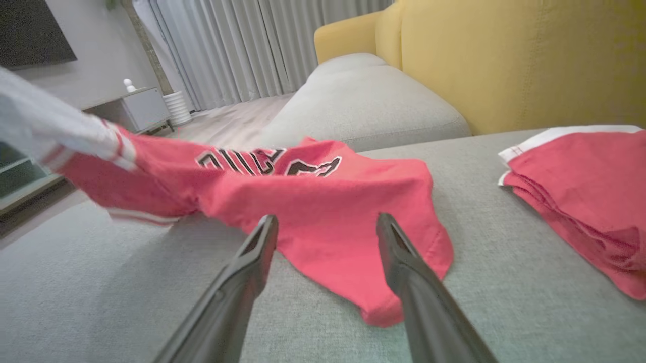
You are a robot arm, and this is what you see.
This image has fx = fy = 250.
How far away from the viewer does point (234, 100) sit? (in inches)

Depth: 140.9 in.

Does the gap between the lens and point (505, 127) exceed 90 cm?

no

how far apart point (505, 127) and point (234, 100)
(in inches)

About 147.1 in, straight-line.

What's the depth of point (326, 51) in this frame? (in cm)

Estimated at 260.0 cm.

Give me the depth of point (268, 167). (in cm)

Depth: 30.5 cm.

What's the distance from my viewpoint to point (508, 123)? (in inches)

Somewhere near 19.6 in.

